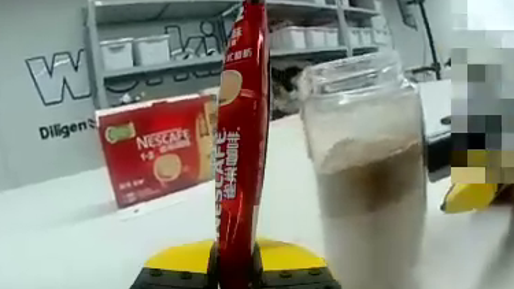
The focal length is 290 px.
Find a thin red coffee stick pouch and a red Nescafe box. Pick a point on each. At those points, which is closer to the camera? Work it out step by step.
Thin red coffee stick pouch: at (243, 114), depth ≈ 9.6 cm
Red Nescafe box: at (158, 144), depth ≈ 51.6 cm
Depths: 9.6 < 51.6
Closer: thin red coffee stick pouch
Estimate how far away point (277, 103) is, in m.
2.792
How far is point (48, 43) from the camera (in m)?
2.174
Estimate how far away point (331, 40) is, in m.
3.432
